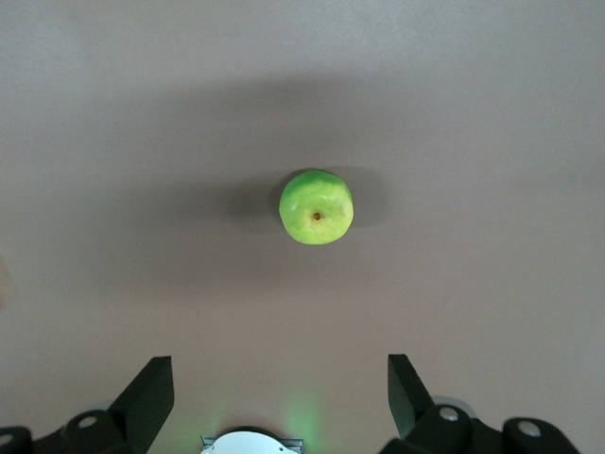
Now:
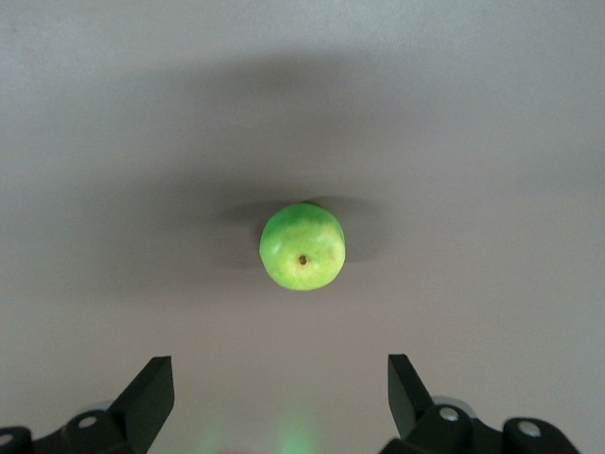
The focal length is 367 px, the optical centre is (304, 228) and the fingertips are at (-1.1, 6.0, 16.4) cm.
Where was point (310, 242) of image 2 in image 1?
[324, 199]
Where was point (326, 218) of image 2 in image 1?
[338, 180]
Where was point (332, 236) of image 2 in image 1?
[342, 196]
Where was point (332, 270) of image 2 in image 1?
[342, 226]
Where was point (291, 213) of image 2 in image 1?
[307, 176]
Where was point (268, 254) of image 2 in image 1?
[288, 210]
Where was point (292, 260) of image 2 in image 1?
[308, 216]
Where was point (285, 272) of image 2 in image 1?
[301, 227]
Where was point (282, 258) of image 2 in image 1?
[299, 214]
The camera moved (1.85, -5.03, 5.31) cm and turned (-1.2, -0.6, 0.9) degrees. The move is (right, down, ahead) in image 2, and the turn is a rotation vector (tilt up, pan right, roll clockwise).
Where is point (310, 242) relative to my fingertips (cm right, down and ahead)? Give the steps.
Match in image 1: (324, 199)
Lens distortion: small
With the camera's turn undone = (324, 199) rotated by (1.2, 0.6, -0.9) degrees = (327, 191)
Disparity in y = 191 - 242 = -51 px
Pixels from centre = 191 - 228 = -37 px
Depth = (focal length · move down - pixels from centre · move ahead) / disparity = (367 · (-5.03) - (-37) · 5.31) / (-51) = (-1846.01 - (-196.47)) / (-51) = -1649.54 / (-51) = 32.3 cm
Right of the camera = (x - centre x) · depth / focal length = (310 - 304) · 32.3 / 367 = 0.5 cm
Down from the camera = (y - centre y) · depth / focal length = (242 - 228) · 32.3 / 367 = 1.2 cm
Offset = (right, down, depth) - fingertips = (0.5, 1.2, 32.3) - (-1.1, 6.0, 16.4) = (1.6, -4.8, 15.9) cm
Would closing now pinch that exact spot? no
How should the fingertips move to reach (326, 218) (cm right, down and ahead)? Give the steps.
Match in image 1: (338, 180)
Lens distortion: small
With the camera's turn undone = (338, 180) rotated by (1.2, 0.6, -0.9) degrees = (341, 172)
Disparity in y = 172 - 218 = -46 px
Pixels from centre = 172 - 228 = -56 px
Depth = (focal length · move down - pixels from centre · move ahead) / disparity = (367 · (-5.03) - (-56) · 5.31) / (-46) = (-1846.01 - (-297.36)) / (-46) = -1548.65 / (-46) = 33.7 cm
Right of the camera = (x - centre x) · depth / focal length = (326 - 304) · 33.7 / 367 = 2.0 cm
Down from the camera = (y - centre y) · depth / focal length = (218 - 228) · 33.7 / 367 = -0.9 cm
Offset = (right, down, depth) - fingertips = (2.0, -0.9, 33.7) - (-1.1, 6.0, 16.4) = (3.1, -6.9, 17.3) cm
Would closing now pinch that exact spot? no
